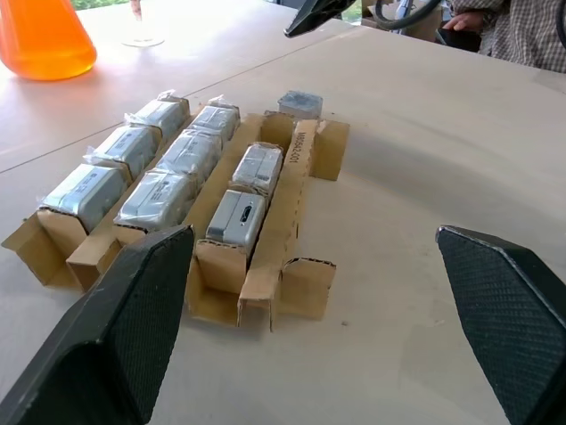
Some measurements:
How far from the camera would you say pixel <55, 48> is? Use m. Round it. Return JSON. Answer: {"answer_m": 0.36}
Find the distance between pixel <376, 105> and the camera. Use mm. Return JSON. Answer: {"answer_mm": 387}
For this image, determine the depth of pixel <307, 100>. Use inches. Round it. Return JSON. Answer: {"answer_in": 13}
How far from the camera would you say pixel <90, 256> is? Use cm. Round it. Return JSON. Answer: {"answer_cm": 18}
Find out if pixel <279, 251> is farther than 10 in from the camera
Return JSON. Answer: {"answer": false}
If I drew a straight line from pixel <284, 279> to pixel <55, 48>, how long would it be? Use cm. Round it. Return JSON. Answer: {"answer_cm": 37}
